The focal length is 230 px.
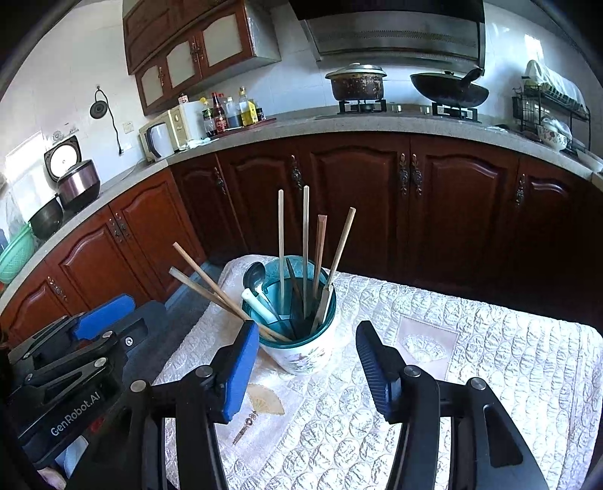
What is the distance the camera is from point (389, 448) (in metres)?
0.215

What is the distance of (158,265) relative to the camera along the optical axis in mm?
1117

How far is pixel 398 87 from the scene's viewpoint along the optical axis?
85.1cm

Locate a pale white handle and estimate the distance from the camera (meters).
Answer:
[258,303], 0.301 meters

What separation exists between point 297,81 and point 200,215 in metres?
0.973

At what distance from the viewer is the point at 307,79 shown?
995mm

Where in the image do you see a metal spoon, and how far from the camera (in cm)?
(253, 277), 29.4 cm

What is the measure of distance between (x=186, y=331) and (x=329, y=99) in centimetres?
150.4

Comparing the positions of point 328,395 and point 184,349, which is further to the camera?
point 184,349

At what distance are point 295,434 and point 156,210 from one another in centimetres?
122.9

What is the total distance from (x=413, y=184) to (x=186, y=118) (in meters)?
1.277

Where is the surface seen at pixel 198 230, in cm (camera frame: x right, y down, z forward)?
(-65.1, -23.0, 131.6)

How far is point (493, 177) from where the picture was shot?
0.530 metres

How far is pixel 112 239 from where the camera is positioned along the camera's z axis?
830mm

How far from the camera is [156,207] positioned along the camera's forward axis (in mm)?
1041

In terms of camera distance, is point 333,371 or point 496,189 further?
point 496,189

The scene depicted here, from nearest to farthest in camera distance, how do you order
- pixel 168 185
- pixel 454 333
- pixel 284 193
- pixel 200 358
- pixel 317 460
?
pixel 317 460
pixel 454 333
pixel 200 358
pixel 284 193
pixel 168 185

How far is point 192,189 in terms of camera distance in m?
1.103

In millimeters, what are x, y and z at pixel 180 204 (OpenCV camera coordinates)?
(-714, -369, 1180)
